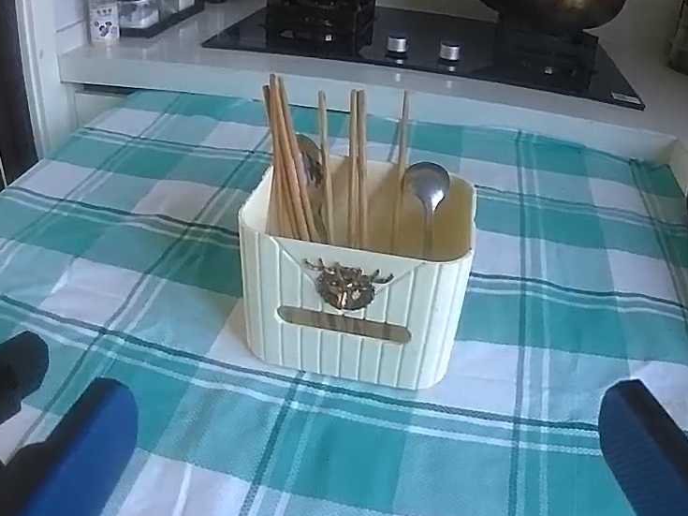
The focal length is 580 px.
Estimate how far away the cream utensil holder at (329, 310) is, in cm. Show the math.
Physical size ≈ 15.6 cm
Opposite edges: (240, 249), (466, 287)
Size in pixels = sqrt((466 - 240)^2 + (287 - 249)^2) = 229 px
Distance = focal length * physical size / size in pixels = 580 * 15.6 / 229 = 39.5 cm
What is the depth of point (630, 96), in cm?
87.6
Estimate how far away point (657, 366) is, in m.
0.451
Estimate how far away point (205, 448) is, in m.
0.365
